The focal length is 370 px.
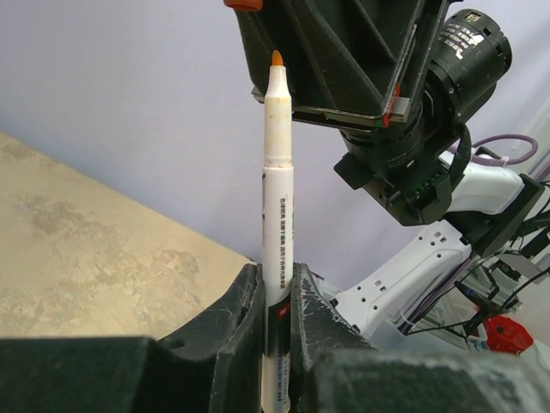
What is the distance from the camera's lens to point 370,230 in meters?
0.767

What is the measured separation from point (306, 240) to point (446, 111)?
57.2 centimetres

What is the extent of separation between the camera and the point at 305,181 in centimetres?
74.1

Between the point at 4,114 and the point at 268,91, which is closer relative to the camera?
the point at 268,91

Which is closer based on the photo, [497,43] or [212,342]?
[212,342]

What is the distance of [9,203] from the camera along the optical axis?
0.591 metres

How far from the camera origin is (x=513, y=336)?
253.7 centimetres

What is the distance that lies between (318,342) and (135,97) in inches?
28.69

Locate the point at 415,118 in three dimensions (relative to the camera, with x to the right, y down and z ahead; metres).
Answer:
(0.087, -0.054, 0.224)

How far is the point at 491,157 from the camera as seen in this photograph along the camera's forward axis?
44.2 centimetres

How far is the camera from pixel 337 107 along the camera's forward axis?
0.511ft

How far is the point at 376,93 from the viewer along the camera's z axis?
143 mm

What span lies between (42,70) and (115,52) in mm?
149

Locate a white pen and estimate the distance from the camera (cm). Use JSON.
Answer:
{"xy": [278, 198], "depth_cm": 11.4}

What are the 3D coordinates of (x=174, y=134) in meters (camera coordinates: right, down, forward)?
(-0.194, -0.139, 0.733)

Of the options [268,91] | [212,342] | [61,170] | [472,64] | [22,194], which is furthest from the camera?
[61,170]

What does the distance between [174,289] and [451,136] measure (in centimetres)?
48.7

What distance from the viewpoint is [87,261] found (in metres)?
0.571
